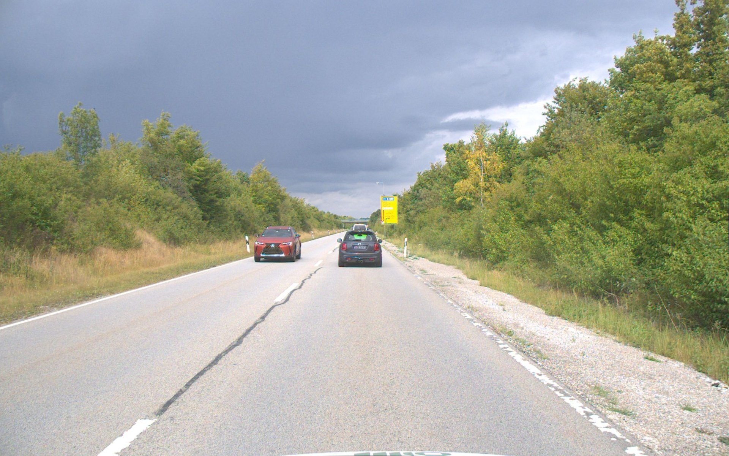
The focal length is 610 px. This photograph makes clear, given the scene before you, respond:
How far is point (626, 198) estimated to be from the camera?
1462 cm

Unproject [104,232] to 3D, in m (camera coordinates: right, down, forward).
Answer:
(-10.78, 0.33, 24.87)

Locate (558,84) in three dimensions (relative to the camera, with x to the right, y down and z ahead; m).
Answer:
(8.91, -6.30, 29.02)

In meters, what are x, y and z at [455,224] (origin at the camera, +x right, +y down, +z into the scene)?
(5.09, -0.02, 36.95)

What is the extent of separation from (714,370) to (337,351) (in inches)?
187

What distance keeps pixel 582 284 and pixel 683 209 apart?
4.64 m

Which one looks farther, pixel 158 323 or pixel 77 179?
pixel 77 179

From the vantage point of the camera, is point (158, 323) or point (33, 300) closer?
point (158, 323)

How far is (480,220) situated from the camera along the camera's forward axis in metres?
27.9

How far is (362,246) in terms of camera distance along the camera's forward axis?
23.3 meters

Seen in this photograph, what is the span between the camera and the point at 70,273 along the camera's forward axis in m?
17.8

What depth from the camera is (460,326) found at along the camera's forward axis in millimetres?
9492

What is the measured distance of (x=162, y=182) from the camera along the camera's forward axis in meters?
38.1

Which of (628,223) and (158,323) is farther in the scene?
(628,223)

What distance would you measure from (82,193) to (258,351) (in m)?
22.4

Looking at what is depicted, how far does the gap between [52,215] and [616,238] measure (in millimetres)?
17211

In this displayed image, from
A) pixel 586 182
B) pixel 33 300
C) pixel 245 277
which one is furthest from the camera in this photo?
pixel 245 277

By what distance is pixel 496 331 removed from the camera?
900 cm

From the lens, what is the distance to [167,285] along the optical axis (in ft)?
52.0

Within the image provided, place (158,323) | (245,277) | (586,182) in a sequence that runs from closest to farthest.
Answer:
(158,323) → (586,182) → (245,277)

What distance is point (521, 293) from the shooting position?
54.4 feet

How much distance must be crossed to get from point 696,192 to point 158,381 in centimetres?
947

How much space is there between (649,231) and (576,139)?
30.6 feet
